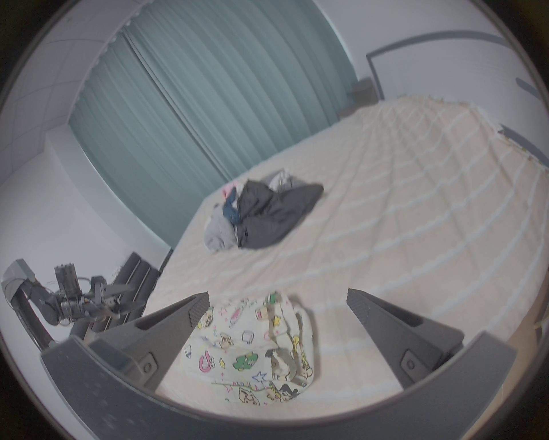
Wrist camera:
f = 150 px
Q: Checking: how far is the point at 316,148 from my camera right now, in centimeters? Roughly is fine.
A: approx. 83 cm
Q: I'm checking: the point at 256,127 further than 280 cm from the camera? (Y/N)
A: N
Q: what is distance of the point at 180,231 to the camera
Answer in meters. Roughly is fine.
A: approx. 2.09 m
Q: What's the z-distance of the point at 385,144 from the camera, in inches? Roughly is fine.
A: approx. 18 in
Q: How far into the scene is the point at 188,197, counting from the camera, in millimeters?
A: approx. 1757 mm
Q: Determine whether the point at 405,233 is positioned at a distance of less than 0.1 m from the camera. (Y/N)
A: N
